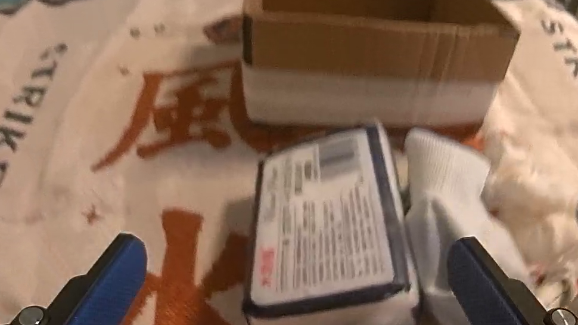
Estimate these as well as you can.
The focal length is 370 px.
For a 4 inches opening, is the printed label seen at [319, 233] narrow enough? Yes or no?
yes
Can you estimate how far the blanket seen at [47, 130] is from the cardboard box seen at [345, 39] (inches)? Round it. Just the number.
12
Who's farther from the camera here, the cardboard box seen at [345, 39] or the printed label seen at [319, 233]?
cardboard box
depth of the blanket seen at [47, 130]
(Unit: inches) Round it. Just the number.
12
